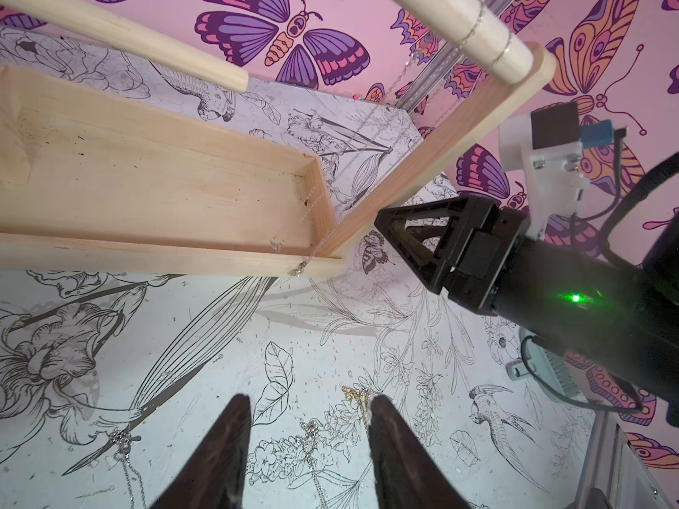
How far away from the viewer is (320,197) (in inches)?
14.30

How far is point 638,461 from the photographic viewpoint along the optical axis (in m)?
0.575

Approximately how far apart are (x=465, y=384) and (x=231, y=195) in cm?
37.6

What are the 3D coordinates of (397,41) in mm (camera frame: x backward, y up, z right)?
(-566, 392, 111)

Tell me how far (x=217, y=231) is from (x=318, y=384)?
6.86 inches

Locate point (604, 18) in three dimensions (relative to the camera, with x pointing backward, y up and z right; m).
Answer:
(-0.507, 0.361, 0.430)

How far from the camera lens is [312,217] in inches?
14.45

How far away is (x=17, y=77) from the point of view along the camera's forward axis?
200 mm

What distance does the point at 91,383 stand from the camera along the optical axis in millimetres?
179

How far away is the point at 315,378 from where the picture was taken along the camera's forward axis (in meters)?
0.277

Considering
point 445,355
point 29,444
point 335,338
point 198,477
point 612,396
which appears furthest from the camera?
point 612,396

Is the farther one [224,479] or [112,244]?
[112,244]

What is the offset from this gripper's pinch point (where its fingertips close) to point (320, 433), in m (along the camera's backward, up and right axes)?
(-0.162, -0.102, -0.010)

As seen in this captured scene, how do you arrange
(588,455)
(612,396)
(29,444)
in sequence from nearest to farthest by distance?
(29,444) → (588,455) → (612,396)

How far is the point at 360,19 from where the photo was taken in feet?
1.577

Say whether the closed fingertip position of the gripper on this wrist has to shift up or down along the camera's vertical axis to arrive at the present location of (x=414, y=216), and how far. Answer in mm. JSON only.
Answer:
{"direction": "up", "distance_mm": 77}

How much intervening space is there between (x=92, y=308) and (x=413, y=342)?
338 millimetres

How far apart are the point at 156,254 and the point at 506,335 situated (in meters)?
0.542

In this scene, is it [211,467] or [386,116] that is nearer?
[211,467]

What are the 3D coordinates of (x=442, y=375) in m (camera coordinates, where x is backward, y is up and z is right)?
(-0.384, -0.145, 0.130)

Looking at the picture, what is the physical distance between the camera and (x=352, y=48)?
1.708 ft

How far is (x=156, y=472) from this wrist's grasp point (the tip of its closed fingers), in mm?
167

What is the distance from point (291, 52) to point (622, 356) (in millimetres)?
523

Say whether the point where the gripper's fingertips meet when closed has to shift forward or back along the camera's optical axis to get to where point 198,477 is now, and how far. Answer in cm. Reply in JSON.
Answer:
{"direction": "back", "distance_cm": 3.5}

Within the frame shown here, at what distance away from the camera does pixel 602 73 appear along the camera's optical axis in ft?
1.709

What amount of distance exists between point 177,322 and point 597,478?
25.03 inches

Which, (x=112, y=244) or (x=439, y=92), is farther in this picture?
(x=439, y=92)
